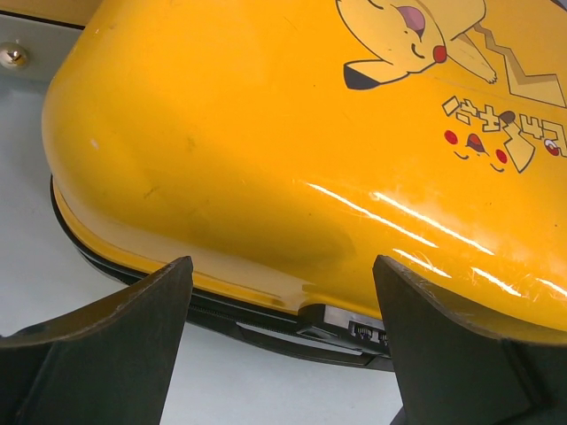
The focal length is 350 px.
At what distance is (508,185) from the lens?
180mm

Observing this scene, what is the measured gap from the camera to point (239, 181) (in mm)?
143

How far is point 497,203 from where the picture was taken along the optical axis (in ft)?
0.567

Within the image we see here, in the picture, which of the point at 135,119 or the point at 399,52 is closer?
the point at 135,119

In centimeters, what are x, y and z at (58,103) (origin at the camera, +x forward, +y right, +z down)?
(14.5, -10.0, -4.9)

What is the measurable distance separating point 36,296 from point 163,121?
240 mm

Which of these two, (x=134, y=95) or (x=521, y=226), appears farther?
(x=521, y=226)

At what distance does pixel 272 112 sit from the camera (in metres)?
0.150

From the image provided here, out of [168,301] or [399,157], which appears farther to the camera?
[399,157]

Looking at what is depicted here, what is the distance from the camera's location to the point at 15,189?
11.81 inches

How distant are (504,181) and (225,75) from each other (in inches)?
5.89

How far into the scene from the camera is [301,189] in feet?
0.474

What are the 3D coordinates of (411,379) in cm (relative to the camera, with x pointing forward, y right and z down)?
(10.8, 3.8, 5.0)

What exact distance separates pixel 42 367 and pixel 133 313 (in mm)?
35

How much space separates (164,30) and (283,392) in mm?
319

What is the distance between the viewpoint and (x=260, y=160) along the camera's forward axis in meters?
0.143

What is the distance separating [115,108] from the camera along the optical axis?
140mm
